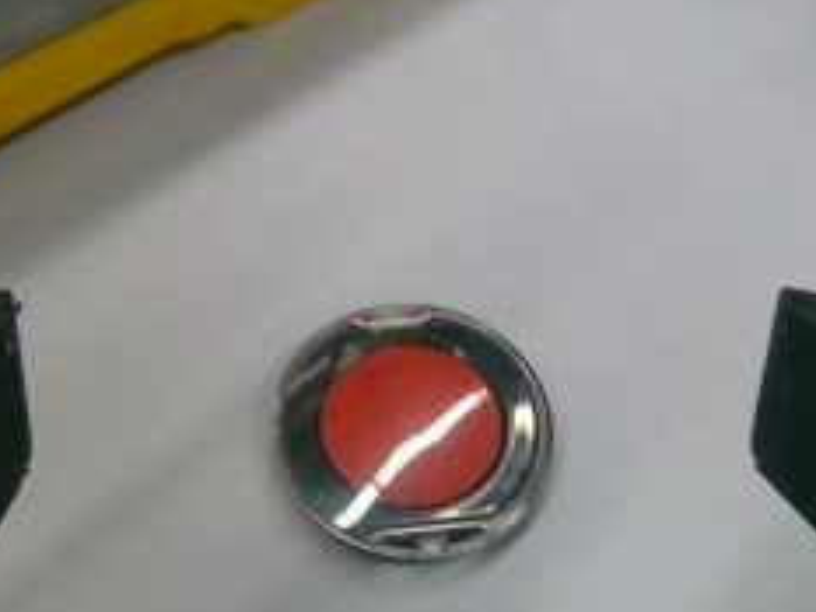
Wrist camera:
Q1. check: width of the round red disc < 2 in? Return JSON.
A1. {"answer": true}

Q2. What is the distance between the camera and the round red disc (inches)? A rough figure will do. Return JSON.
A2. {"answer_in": 7}

